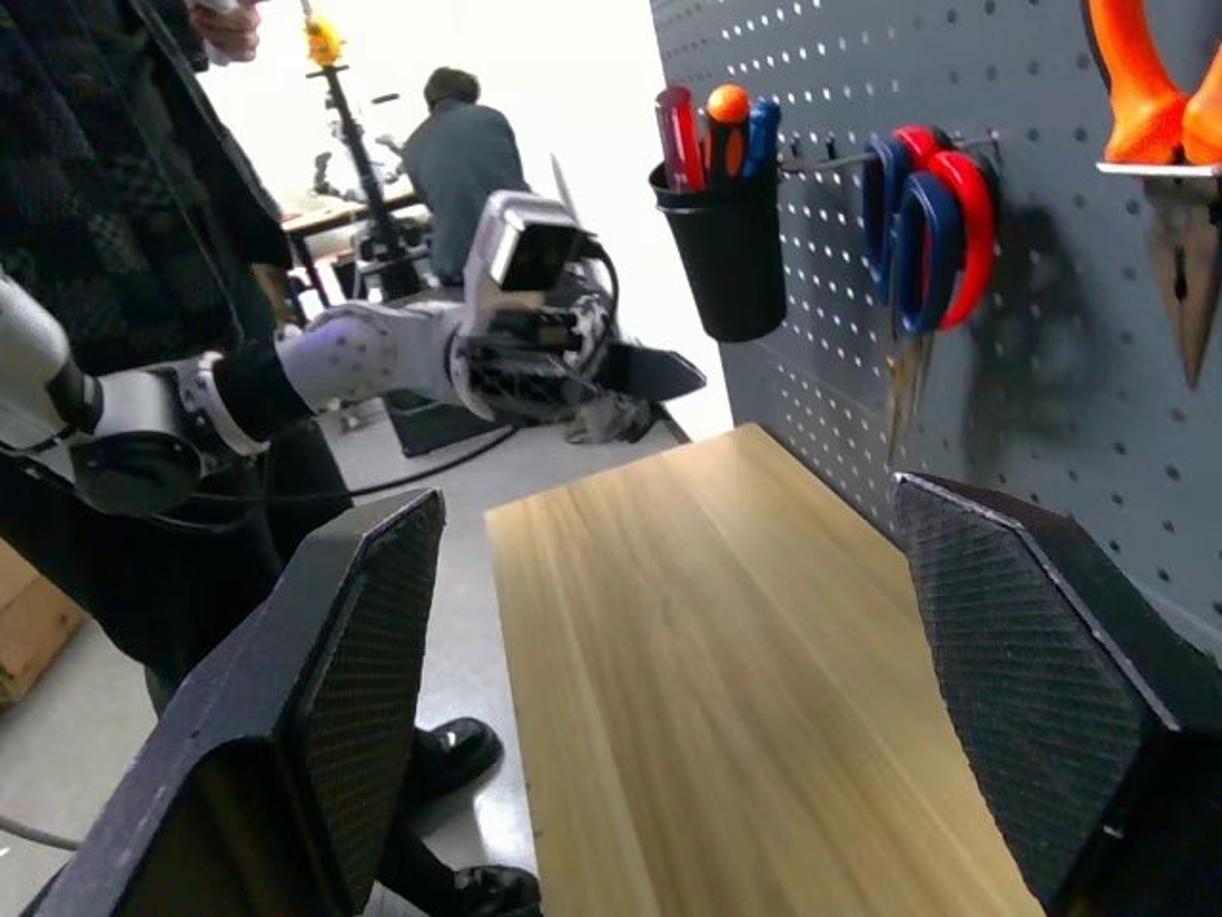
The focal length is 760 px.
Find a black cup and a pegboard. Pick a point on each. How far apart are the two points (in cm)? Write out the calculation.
Black cup: pixel (728, 228), depth ≈ 45.3 cm
Pegboard: pixel (1058, 405), depth ≈ 32.9 cm
Gap across the image ≈ 17.0 cm
Depth gap = 45.3 - 32.9 = 12.4 cm
Distance = √(gap across the image² + depth gap²) = √(17.0² + 12.4²) = 21.0 cm
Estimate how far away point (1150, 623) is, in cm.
6.5
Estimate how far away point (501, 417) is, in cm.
44.1
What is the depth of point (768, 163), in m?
0.432
